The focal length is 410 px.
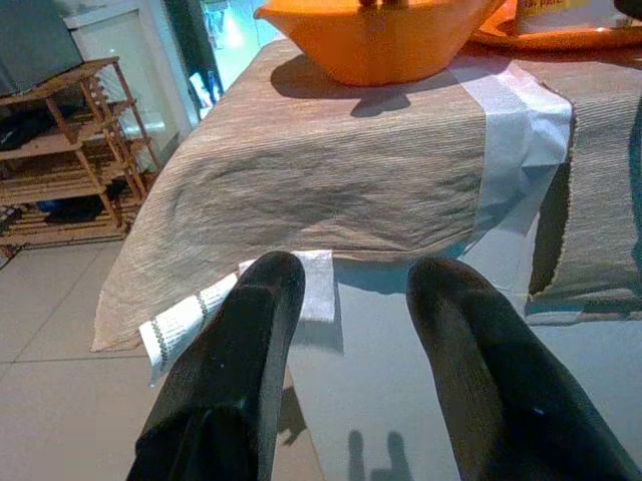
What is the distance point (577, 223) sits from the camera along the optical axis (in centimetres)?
25.0

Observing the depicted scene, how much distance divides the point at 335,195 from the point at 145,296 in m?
0.141

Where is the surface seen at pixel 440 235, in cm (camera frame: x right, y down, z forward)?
(7.5, -0.3, 26.9)

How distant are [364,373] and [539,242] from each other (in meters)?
0.213

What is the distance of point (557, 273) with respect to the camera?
276 mm

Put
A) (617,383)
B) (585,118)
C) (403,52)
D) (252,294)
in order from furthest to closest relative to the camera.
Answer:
(617,383) → (403,52) → (585,118) → (252,294)

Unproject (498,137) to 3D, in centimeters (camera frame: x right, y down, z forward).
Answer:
(9.7, -5.8, 23.0)

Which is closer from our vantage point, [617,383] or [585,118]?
[585,118]

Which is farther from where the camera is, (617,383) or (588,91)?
(617,383)

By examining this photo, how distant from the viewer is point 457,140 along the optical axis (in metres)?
0.231

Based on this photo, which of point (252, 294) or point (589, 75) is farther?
point (589, 75)

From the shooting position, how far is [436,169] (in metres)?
0.239

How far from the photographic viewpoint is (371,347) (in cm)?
38.2

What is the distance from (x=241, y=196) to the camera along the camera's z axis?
258 millimetres

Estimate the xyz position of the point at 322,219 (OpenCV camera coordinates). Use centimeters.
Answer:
(-0.3, -1.3, 27.0)

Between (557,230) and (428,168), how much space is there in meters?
0.101

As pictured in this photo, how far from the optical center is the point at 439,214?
0.258m

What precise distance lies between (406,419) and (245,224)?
0.326m

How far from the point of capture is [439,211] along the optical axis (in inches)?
10.08

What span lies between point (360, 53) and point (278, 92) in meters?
0.081

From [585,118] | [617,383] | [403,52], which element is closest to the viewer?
[585,118]

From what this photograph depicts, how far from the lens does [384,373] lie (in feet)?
1.339

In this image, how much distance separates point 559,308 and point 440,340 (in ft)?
0.989
